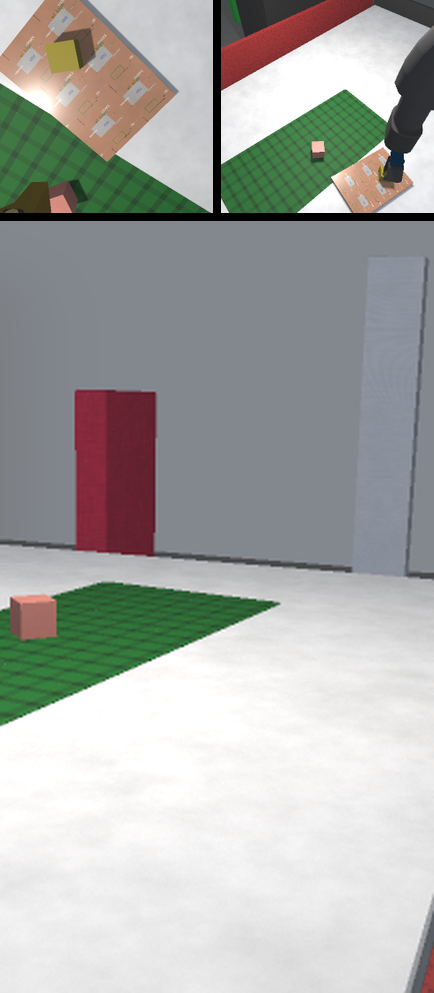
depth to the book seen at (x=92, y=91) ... 37.5 cm
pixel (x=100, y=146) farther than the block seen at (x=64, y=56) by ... 6.5 cm
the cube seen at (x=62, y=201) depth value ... 39.0 cm
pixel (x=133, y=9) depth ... 35.5 cm
